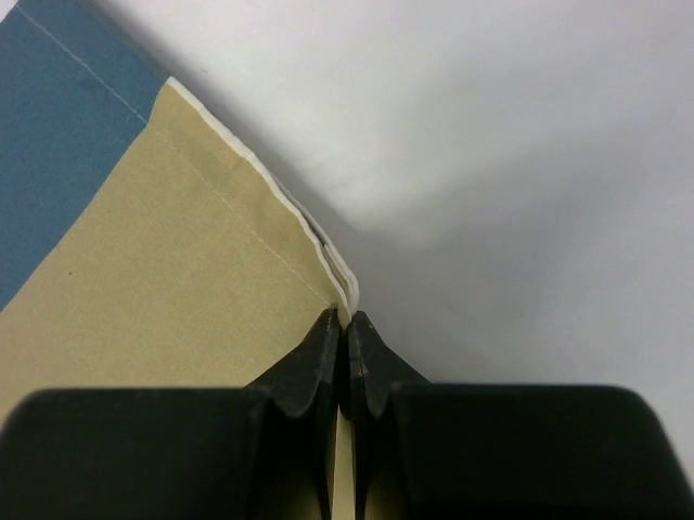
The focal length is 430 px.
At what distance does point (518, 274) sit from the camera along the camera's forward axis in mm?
162

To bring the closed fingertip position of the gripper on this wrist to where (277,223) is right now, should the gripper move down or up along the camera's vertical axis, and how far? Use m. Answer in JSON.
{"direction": "up", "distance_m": 0.033}

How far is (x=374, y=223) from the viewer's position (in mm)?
164

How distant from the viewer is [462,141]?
156 millimetres

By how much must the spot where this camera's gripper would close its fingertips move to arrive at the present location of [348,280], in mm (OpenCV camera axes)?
(2, -13, 0)

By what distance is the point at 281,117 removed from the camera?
0.162m

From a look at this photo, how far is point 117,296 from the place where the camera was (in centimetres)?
16.4

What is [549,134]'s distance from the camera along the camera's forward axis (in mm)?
153

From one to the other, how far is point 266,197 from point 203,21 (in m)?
0.073

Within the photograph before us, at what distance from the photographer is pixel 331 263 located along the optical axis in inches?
5.93

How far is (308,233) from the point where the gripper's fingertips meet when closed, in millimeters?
32

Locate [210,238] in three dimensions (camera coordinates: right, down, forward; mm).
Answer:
(-48, -7, 156)

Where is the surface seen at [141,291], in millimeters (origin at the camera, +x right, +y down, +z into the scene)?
(-77, 13, 162)

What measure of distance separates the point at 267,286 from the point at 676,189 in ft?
0.496

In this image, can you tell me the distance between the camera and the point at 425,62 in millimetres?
153

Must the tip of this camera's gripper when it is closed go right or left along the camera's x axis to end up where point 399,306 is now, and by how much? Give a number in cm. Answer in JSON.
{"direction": "right", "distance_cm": 2.2}

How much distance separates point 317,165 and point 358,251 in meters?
0.037

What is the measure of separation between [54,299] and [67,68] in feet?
0.289

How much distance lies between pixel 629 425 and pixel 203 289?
146 millimetres

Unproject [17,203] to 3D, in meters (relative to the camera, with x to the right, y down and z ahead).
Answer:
(-0.128, -0.022, 0.166)

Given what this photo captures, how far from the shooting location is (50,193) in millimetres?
164

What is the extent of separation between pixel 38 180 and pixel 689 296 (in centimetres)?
25.1
